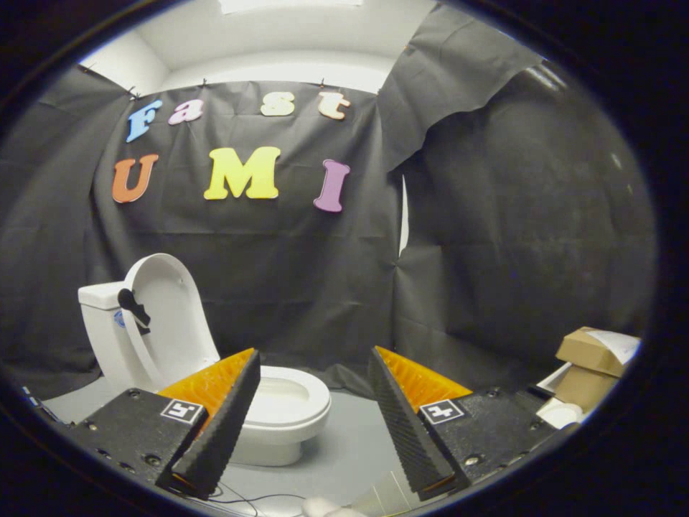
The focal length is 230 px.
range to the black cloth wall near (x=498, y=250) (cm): 52
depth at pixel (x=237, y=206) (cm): 105
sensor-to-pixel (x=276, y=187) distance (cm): 108
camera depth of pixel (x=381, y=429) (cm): 68
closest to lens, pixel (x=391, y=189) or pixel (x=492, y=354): pixel (x=492, y=354)
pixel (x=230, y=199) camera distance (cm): 104
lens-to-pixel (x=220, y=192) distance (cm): 101
